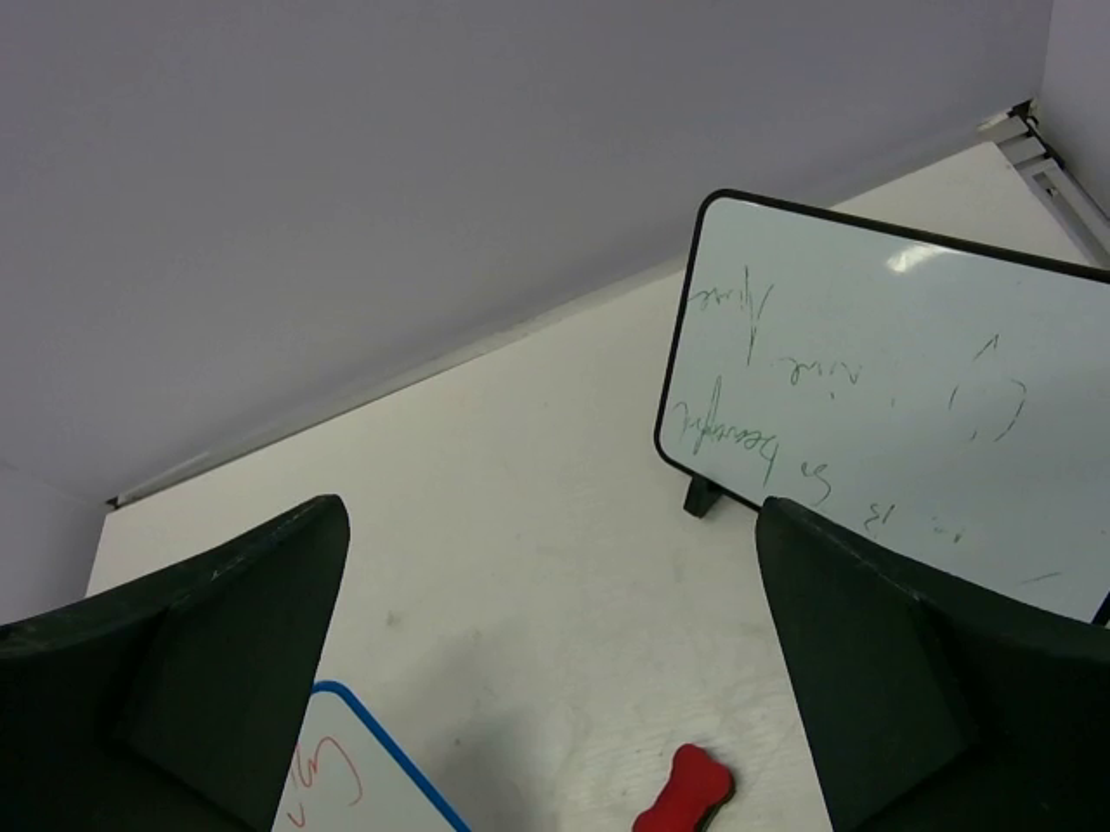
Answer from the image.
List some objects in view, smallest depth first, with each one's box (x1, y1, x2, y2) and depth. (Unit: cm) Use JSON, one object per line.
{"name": "black-framed whiteboard", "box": [656, 191, 1110, 621], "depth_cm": 38.4}
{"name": "red whiteboard eraser", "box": [633, 744, 735, 832], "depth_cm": 42.9}
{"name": "blue-framed whiteboard", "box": [272, 681, 468, 832], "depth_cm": 43.5}

